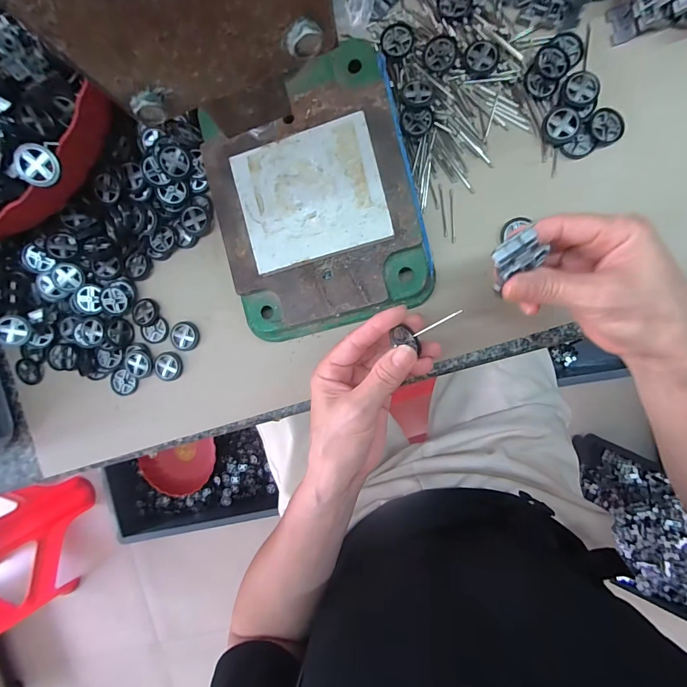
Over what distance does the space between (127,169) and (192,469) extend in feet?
3.045

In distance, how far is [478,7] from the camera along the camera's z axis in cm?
29.5

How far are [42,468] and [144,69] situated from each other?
0.416 metres

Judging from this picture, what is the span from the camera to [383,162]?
0.895 feet

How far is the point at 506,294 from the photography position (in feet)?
0.709

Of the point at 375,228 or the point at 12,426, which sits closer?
the point at 375,228

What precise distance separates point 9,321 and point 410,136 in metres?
0.378

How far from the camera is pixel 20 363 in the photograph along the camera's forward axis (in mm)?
353

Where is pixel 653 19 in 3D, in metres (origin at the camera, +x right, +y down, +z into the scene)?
(0.227, -0.237, 0.272)

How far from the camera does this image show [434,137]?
0.997 feet

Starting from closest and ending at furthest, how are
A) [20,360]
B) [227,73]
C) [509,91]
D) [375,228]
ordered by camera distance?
1. [227,73]
2. [375,228]
3. [509,91]
4. [20,360]

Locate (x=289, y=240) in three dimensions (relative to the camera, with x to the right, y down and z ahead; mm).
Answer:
(-41, -78, 273)

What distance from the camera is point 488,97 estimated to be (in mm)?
298

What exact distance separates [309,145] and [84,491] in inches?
51.93

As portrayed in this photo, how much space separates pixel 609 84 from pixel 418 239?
0.194m

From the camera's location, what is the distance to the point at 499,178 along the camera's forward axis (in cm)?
30.3

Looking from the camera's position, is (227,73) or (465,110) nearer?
(227,73)

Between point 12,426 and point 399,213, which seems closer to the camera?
point 399,213

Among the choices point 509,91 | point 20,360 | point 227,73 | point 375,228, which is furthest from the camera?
point 20,360

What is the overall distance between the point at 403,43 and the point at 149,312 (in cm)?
32.0

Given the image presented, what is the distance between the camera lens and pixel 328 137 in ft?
0.876

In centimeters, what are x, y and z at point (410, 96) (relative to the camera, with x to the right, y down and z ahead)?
(5.4, -20.0, 29.5)

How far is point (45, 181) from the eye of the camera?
0.257 metres
